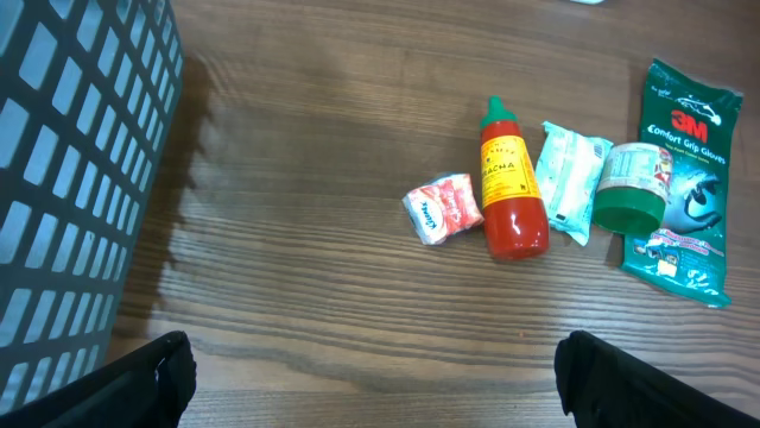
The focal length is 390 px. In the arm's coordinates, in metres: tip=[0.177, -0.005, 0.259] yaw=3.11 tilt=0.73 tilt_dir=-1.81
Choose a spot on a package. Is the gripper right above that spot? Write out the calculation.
Package: pixel (574, 153)
Where the gripper would land: (325, 324)
Offset right in the picture ≈ 0.265 m
Offset up in the picture ≈ 0.184 m
Picture right, in the arm's axes = (cos(yaw), sin(yaw)) = (cos(3.11), sin(3.11)) = (-1.000, 0.032)
Picture up, in the arm's axes = (-sin(yaw), cos(yaw)) = (-0.032, -1.000)
Move = offset right * picture right + offset up * picture up = 0.265 * (-1.000, 0.032) + 0.184 * (-0.032, -1.000) = (-0.271, -0.176) m
Goal = tip + move = (0.177, -0.005) + (-0.271, -0.176) = (-0.094, -0.181) m
Length of the move = sqrt((-0.271)^2 + (-0.176)^2) = 0.323 m
Lined up (within 0.02 m)? 0.323 >= 0.02, so no
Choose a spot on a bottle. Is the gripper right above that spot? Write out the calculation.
Bottle: pixel (513, 203)
Where the gripper would land: (325, 324)
Offset right in the picture ≈ 0.173 m
Offset up in the picture ≈ 0.114 m
Picture right, in the arm's axes = (cos(yaw), sin(yaw)) = (cos(3.11), sin(3.11)) = (-1.000, 0.032)
Picture up, in the arm's axes = (-sin(yaw), cos(yaw)) = (-0.032, -1.000)
Move = offset right * picture right + offset up * picture up = 0.173 * (-1.000, 0.032) + 0.114 * (-0.032, -1.000) = (-0.177, -0.108) m
Goal = tip + move = (0.177, -0.005) + (-0.177, -0.108) = (0.000, -0.113) m
Length of the move = sqrt((-0.177)^2 + (-0.108)^2) = 0.207 m
Lined up (within 0.02 m)? 0.207 >= 0.02, so no
